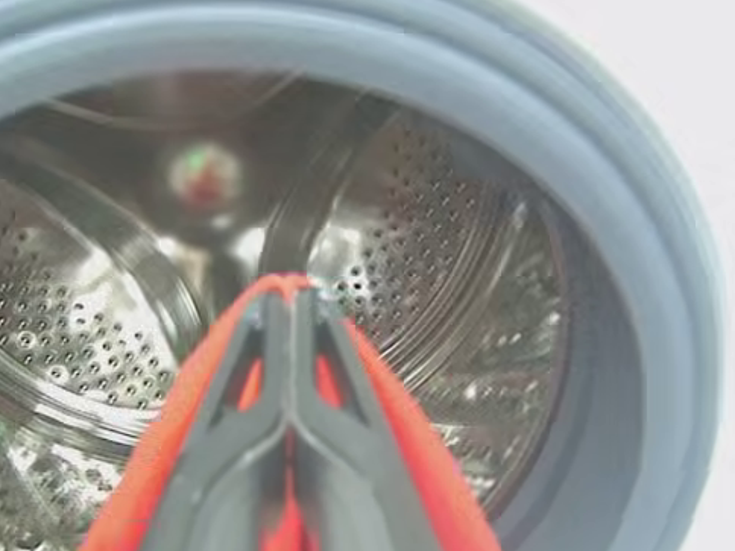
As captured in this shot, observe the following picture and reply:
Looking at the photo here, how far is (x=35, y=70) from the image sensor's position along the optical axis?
17.6 cm

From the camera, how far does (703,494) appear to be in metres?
0.28

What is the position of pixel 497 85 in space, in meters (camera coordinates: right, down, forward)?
(0.033, -0.049, 0.198)

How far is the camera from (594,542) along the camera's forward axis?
1.001 ft

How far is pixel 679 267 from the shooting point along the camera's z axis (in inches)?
9.23

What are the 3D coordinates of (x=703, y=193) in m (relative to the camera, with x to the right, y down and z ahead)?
(0.098, -0.024, 0.227)

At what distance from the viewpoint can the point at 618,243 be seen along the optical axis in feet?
0.74

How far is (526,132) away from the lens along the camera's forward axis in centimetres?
20.5

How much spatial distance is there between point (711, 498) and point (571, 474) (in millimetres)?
59

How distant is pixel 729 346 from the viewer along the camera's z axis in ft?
0.84

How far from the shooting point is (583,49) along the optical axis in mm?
202

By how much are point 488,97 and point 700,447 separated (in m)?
0.15

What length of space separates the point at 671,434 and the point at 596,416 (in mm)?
49

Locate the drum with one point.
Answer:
(64,348)
